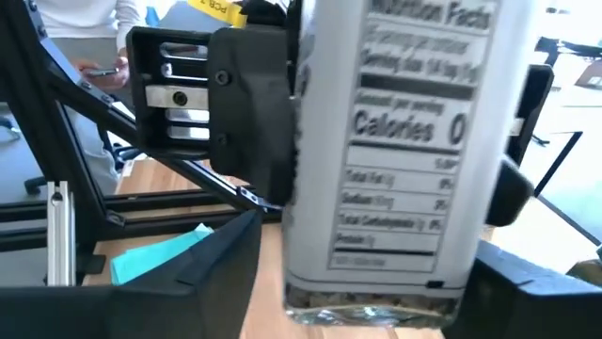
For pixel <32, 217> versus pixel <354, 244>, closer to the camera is pixel <354, 244>.
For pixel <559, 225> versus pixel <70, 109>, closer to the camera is pixel <70, 109>.
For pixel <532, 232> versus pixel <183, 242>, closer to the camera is pixel <183, 242>.
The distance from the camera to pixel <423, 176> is 6.1 cm.
